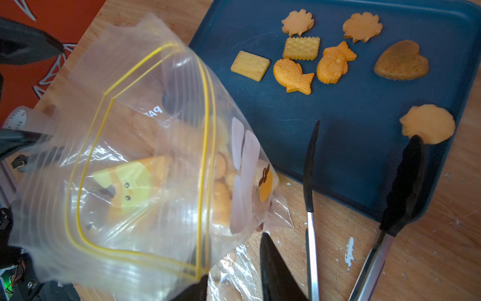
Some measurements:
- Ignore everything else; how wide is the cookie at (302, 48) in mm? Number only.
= 34
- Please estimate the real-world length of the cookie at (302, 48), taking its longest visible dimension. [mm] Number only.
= 48
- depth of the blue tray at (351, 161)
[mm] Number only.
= 204
